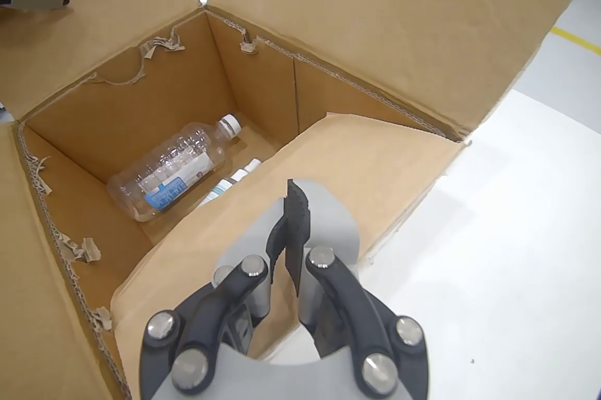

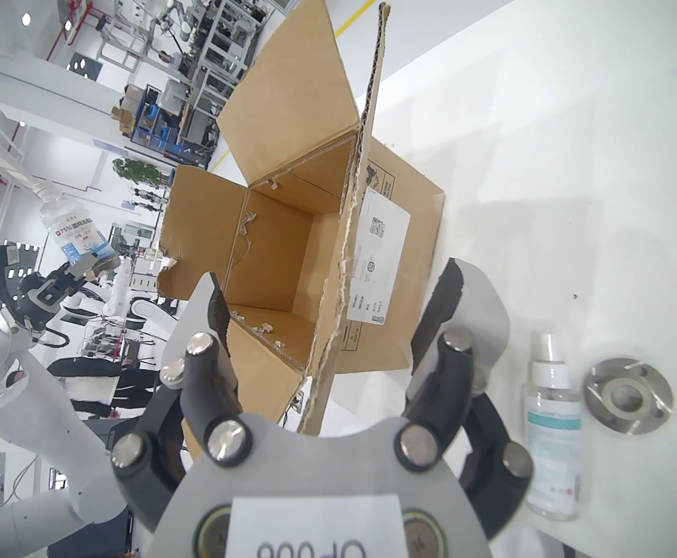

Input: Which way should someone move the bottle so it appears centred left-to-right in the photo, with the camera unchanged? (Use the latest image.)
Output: Left.
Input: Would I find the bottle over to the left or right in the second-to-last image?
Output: Left.
